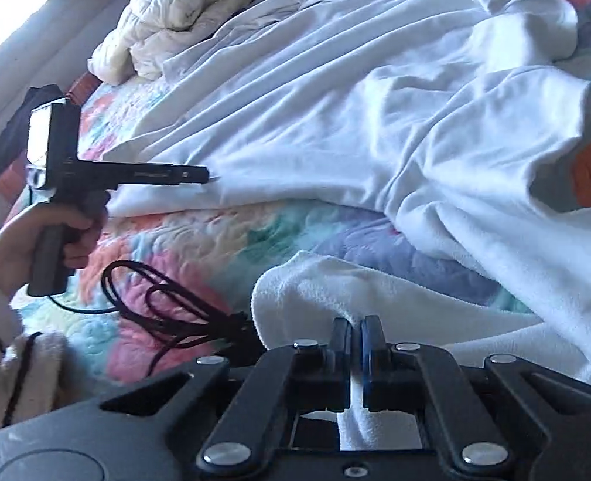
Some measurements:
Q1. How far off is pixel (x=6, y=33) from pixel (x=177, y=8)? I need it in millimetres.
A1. About 1070 millimetres.

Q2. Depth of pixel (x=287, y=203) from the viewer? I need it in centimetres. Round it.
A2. About 38 centimetres.

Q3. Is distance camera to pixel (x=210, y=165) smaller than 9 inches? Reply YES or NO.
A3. NO.

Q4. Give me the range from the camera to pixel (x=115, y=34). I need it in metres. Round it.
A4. About 0.91 metres.

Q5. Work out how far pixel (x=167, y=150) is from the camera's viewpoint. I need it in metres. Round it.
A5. About 0.55 metres.

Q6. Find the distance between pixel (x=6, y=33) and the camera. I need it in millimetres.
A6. About 1249 millimetres.

